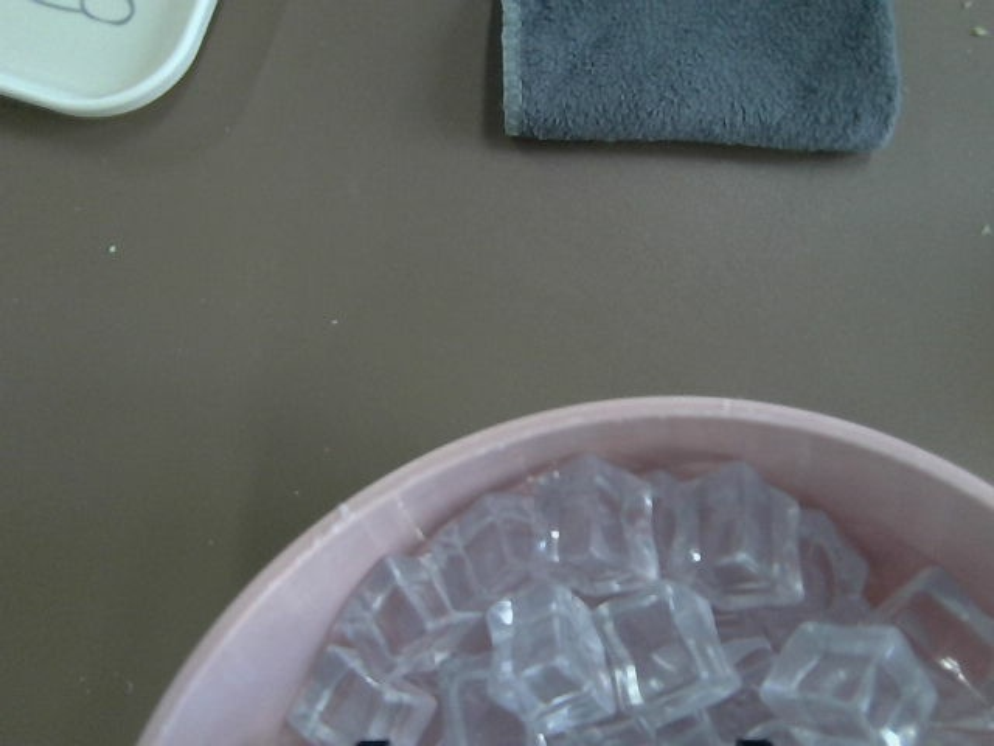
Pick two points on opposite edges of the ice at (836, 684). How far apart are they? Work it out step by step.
Physical span ≈ 3.4 cm
Endpoints: (765, 681), (934, 689)
Span in the image = √((934 − 765)² + (689 − 681)²) = 169 px
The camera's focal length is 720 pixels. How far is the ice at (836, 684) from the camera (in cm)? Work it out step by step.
Depth = focal length × physical span ÷ span in the image = 720 × 3.4 ÷ 169 = 14.5 cm
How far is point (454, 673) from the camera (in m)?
0.162
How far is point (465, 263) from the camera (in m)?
0.230
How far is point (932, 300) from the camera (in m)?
0.228
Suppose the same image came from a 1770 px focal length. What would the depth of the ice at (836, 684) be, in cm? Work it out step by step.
Depth = focal length × physical span ÷ span in the image = 1770 × 3.4 ÷ 169 = 35.6 cm
